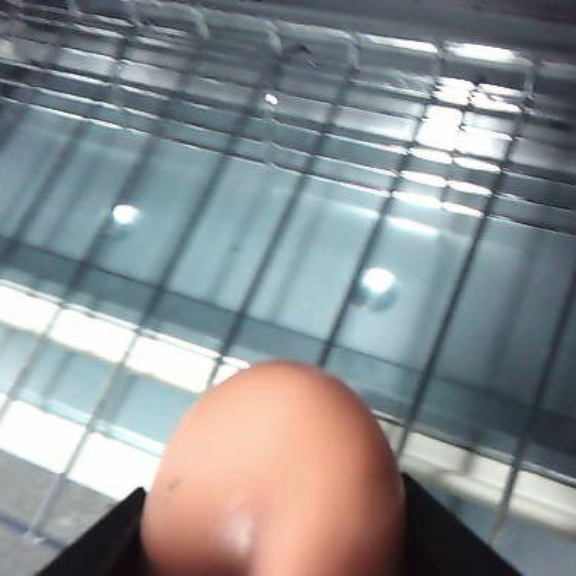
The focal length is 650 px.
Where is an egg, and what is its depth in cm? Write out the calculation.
Pixel: (272, 517)
Edges: (142, 528), (403, 528)
Apparent size = 403 - 142 = 261 px
Real size: about 3.9 cm
Distance from the camera = focal length * real size / apparent size = 650 * 3.9 / 261 = 9.7 cm
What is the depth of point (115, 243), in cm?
24.5
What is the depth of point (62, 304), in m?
0.22
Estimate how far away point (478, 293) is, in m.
0.21
